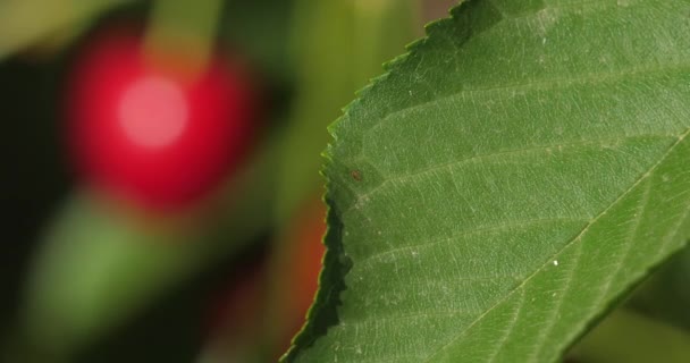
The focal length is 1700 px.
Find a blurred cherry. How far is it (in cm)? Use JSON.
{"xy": [156, 121], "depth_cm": 18.4}
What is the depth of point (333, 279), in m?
0.111
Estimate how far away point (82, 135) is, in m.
0.188
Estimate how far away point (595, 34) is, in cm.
10.9
